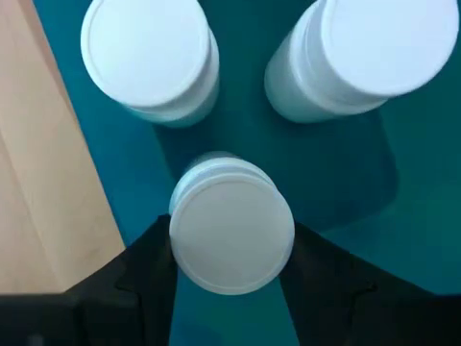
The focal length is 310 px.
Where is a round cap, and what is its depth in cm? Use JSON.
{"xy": [143, 37], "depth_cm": 8.0}
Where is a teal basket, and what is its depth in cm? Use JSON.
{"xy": [386, 174], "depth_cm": 15.3}
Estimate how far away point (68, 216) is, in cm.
16.3
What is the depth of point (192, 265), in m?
0.086
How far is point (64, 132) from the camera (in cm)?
15.8
